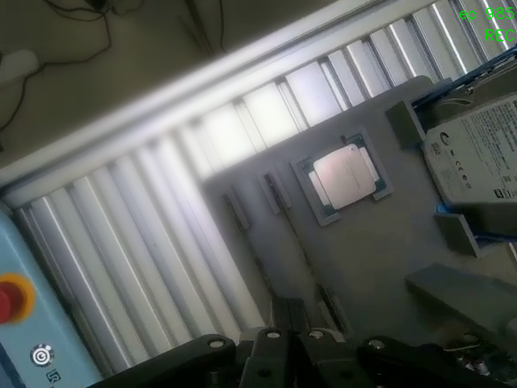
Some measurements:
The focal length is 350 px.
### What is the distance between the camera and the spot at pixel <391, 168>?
28 cm

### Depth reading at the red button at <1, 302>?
24 cm

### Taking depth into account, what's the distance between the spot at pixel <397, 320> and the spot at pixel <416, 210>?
9 cm

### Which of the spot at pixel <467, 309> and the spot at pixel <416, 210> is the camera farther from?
the spot at pixel <416, 210>

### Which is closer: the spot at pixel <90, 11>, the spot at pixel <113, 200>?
the spot at pixel <113, 200>

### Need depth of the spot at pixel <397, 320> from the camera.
28 cm

